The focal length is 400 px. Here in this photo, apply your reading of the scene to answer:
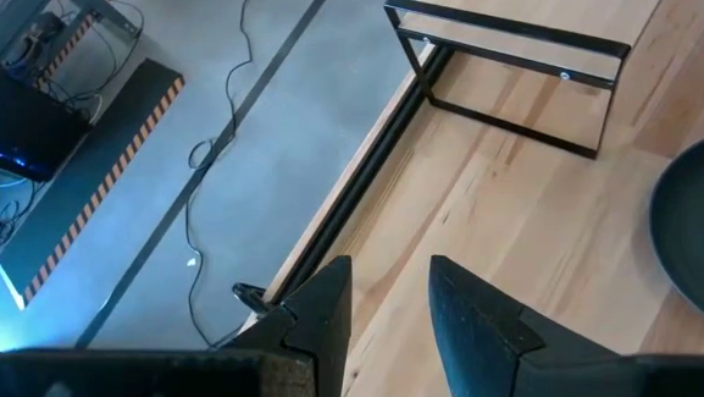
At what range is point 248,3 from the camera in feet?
7.468

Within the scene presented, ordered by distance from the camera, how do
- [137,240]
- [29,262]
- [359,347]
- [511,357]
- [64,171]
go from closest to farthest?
[511,357] → [359,347] → [137,240] → [29,262] → [64,171]

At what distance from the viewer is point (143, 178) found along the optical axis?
2.071m

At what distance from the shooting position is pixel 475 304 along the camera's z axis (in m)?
0.074

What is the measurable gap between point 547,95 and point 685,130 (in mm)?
137

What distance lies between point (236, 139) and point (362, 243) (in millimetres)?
1559

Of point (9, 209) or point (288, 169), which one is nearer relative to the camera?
point (288, 169)

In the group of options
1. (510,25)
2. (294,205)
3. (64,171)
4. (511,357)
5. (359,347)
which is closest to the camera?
(511,357)

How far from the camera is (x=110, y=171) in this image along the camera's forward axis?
2195 millimetres

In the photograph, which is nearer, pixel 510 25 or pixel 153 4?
pixel 510 25

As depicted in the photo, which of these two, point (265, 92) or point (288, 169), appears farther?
point (265, 92)

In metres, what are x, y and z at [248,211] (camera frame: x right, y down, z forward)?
(-0.443, 0.058, 1.700)

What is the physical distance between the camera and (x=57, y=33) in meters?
2.555

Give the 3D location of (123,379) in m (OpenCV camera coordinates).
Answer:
(-0.020, 0.016, 0.034)

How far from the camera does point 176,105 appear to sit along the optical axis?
218.9 centimetres

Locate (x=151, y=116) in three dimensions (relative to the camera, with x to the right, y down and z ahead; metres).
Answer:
(-1.116, -0.455, 2.225)

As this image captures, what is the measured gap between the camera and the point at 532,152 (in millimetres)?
438

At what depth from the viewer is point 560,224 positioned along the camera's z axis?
39.8cm

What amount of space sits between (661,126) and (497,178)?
16.8 centimetres

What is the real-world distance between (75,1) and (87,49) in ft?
1.293

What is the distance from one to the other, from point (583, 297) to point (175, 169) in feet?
6.528

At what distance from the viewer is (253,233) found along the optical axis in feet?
5.411

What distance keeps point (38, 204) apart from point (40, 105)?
22.86 inches
